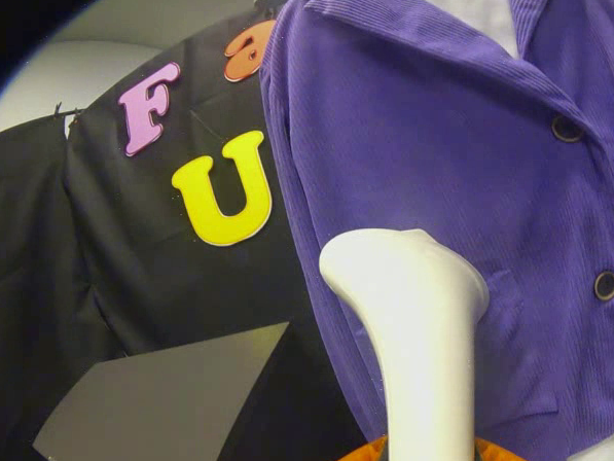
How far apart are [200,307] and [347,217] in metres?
0.85

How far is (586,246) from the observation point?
162 mm

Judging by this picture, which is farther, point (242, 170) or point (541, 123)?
point (242, 170)

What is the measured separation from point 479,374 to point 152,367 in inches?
17.48

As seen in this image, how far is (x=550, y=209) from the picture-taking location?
18.0 cm

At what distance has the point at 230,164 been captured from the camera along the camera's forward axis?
0.92m

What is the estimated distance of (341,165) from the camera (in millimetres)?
241

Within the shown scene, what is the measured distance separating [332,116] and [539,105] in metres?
0.14

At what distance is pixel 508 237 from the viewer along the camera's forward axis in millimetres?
199

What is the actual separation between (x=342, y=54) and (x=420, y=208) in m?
0.15

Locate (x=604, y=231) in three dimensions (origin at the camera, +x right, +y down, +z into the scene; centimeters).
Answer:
(18.7, -1.1, 15.6)

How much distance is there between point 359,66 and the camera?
0.743 ft

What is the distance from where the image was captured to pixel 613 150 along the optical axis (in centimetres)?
14.8

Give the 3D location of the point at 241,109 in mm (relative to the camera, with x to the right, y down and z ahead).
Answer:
(-215, -396, 902)

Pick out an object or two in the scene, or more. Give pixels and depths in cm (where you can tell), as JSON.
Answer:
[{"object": "pale wall", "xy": [78, 77]}, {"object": "grey panel", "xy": [171, 427], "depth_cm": 26.0}, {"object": "purple corduroy jacket", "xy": [479, 180], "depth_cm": 20.3}, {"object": "cream garment steamer", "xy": [418, 365], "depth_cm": 10.2}]

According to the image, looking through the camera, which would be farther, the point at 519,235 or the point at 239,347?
the point at 239,347

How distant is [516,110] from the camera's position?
7.00 inches

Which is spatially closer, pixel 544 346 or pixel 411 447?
pixel 411 447
